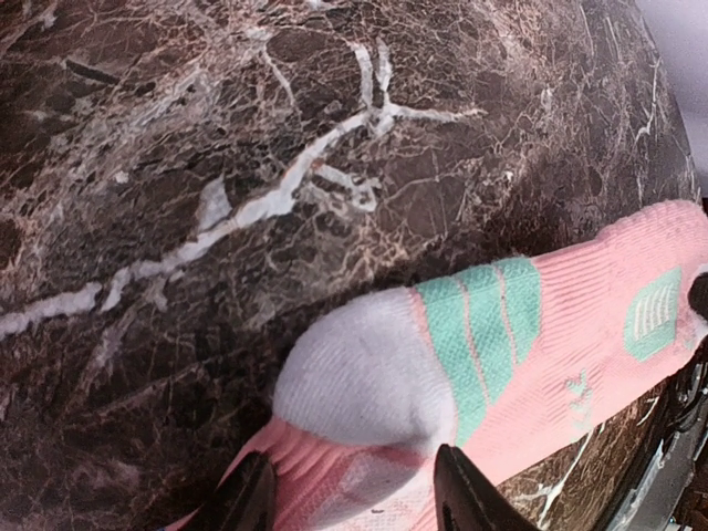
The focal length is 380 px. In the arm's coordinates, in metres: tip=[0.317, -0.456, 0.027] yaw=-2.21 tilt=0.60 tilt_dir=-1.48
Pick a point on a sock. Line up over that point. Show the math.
Sock: pixel (500, 360)
Spot straight below the gripper: (353, 468)
Gap right in the picture ≈ 0.051 m
Gap up in the picture ≈ 0.023 m
Picture right, in the arm's axes = (cos(yaw), sin(yaw)) = (cos(-2.21), sin(-2.21)) = (-0.597, -0.803)
Picture up, in the arm's axes = (-sin(yaw), cos(yaw)) = (0.803, -0.597)
Move = gap right · picture right + gap up · picture up = 0.051 · (-0.597, -0.803) + 0.023 · (0.803, -0.597) = (-0.012, -0.055) m
New position = tip + move = (0.317, -0.456) + (-0.012, -0.055) = (0.305, -0.511) m
Length of the move = √((-0.012)² + (-0.055)²) = 0.056 m
Lined up to begin with (within 0.02 m)? 0.056 ≥ 0.02, so no
